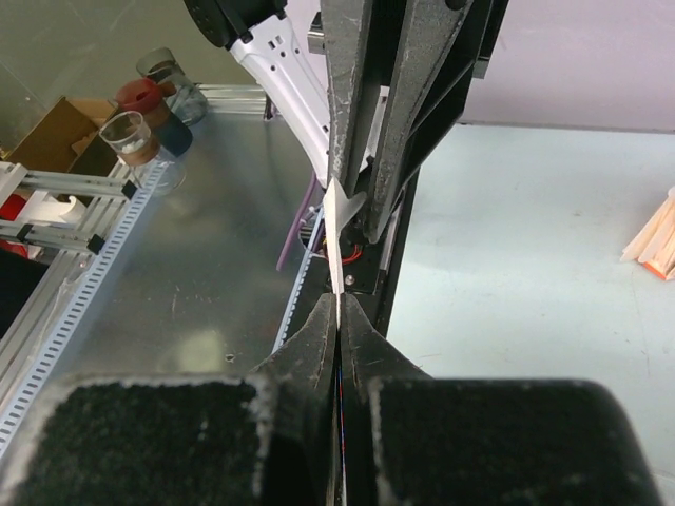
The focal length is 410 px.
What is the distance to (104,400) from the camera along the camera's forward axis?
3.3cm

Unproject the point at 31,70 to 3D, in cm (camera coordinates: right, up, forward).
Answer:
(-115.9, 69.1, 152.0)

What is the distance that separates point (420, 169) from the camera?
69.5 cm

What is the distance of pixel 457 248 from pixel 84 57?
1.594 meters

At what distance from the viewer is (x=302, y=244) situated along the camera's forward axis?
66.0cm

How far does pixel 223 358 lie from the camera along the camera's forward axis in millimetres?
582

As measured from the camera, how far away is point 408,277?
0.597m

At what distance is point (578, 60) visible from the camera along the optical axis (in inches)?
25.30

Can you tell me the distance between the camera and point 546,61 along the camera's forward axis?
658 millimetres

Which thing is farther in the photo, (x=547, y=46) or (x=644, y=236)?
(x=547, y=46)

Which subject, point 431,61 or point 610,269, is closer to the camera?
point 431,61

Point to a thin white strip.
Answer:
(334, 234)

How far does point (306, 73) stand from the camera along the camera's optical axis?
1.507 feet

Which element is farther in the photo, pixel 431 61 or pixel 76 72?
pixel 76 72

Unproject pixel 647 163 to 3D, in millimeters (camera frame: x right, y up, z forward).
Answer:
(465, 140, 622)

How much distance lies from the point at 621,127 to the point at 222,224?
0.717 metres

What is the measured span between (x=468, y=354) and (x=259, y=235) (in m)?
0.373

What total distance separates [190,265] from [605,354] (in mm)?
608
